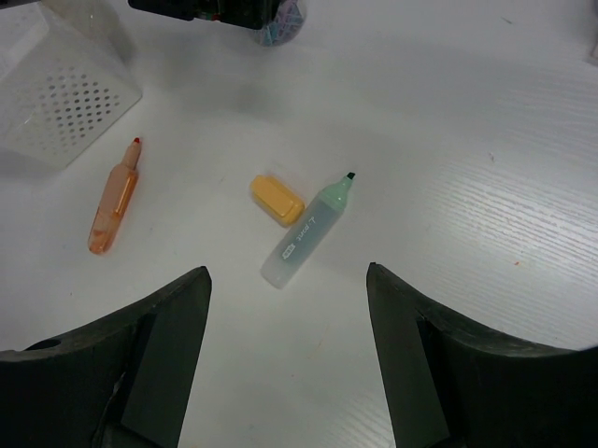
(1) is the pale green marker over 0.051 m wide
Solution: no
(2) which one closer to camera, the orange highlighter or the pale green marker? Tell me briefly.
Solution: Looks like the pale green marker.
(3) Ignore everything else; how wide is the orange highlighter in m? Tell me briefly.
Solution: 0.026 m wide.
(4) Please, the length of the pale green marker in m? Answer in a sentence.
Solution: I'd say 0.108 m.
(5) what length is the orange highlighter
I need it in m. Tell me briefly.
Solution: Estimated 0.117 m.
